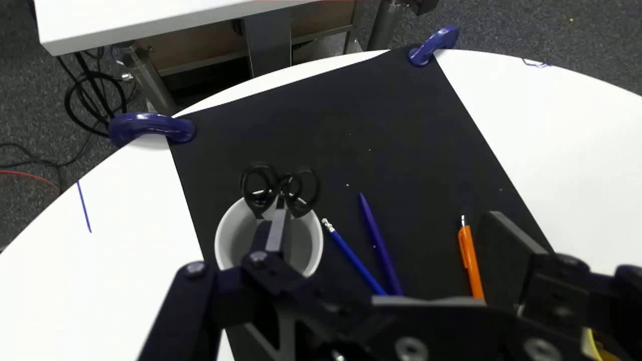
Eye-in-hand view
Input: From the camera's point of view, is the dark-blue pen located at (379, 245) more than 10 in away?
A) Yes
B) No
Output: A)
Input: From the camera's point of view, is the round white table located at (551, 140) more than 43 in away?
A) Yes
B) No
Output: B)
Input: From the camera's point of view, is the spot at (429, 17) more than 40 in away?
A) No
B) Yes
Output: B)
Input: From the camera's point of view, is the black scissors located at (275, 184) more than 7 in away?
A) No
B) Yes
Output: B)
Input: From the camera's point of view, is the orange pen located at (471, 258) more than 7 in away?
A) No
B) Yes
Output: B)
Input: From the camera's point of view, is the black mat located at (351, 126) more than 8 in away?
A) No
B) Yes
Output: B)
